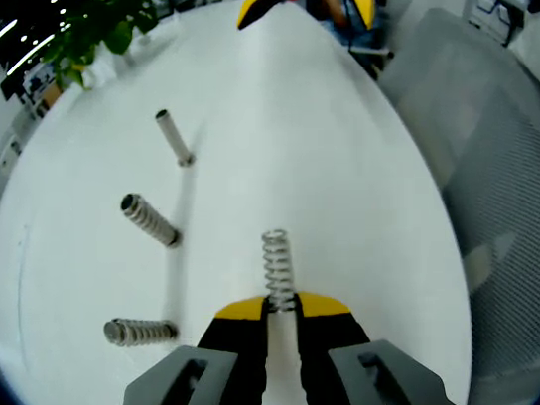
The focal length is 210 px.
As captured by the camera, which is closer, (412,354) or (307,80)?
(412,354)

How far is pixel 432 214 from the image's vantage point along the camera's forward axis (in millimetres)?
136

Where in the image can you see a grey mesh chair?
(508,203)

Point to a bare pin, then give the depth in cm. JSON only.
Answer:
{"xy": [174, 137], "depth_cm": 15.4}

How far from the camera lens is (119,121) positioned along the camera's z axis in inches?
9.59

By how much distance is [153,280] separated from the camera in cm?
13.2

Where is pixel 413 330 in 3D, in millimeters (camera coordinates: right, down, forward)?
(96, 87, 98)

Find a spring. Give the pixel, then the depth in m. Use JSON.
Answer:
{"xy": [151, 220], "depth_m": 0.116}

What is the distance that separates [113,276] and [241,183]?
13.8 centimetres

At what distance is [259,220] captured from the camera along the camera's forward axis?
0.488 ft

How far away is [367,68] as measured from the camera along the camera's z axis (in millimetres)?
850

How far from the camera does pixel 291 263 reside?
13.2 cm

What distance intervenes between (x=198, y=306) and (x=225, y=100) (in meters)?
0.22

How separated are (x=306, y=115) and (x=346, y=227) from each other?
12.3 centimetres

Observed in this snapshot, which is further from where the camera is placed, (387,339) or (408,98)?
(408,98)

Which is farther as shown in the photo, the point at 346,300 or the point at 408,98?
the point at 408,98

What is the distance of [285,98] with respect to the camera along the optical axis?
0.22 m

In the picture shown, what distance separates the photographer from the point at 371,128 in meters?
0.19

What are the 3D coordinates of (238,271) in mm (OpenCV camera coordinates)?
(-21, 45, 132)

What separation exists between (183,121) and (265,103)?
0.10 meters
